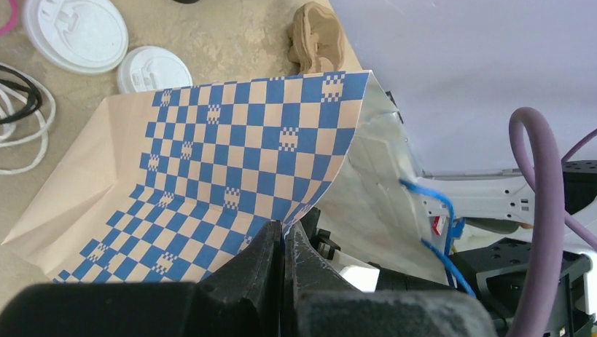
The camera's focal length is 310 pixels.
Quick one: depth of pixel (503, 251)? I need it in cm.
Maybe 24 cm.

What's the distance between pixel (439, 40) and pixel (260, 321)? I need it in cm.
My estimate is 71 cm.

What's the depth to pixel (260, 321)? I need it in cm.
6 cm.

Give the 3D distance separating pixel (427, 67) and pixel (214, 307). I need it in cm.
Best guess: 75 cm.

what depth is pixel (427, 67) at
I need it in cm.
69 cm.

